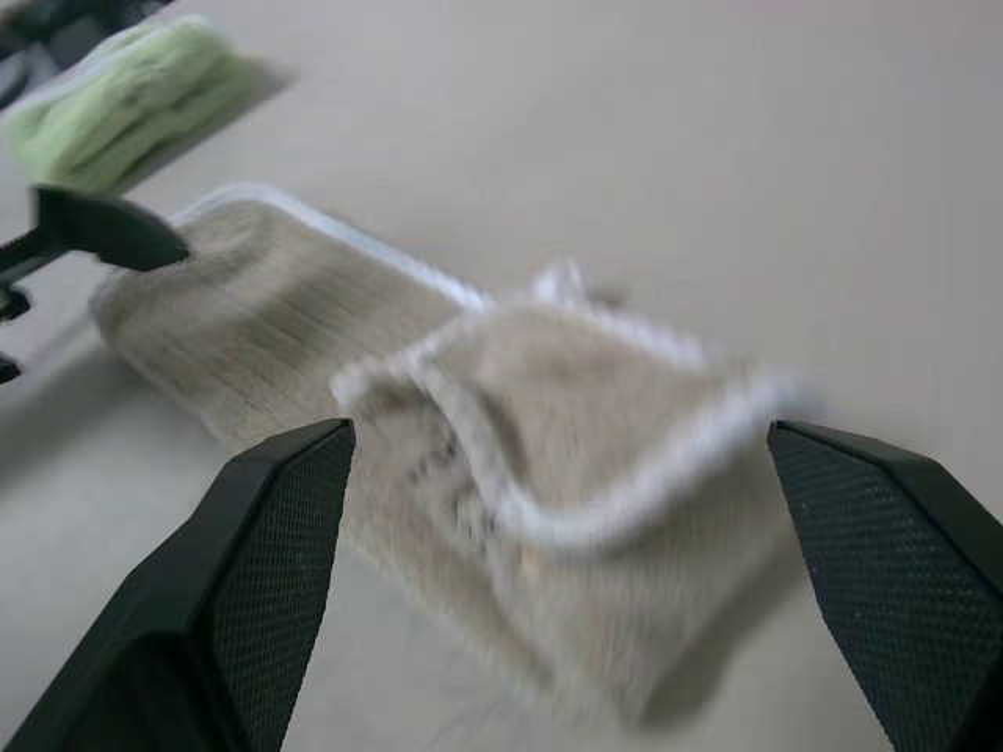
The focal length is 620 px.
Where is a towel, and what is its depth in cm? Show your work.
Pixel: (162, 77)
Endpoints: (30, 169), (221, 34)
Apparent size = sqrt((221 - 30)^2 + (169 - 34)^2) = 234 px
Actual size ≈ 15.8 cm
Depth = focal length * actual size / apparent size = 620 * 15.8 / 234 = 41.9 cm
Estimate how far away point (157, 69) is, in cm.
41.5
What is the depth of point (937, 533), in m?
0.064
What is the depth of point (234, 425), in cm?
24.1
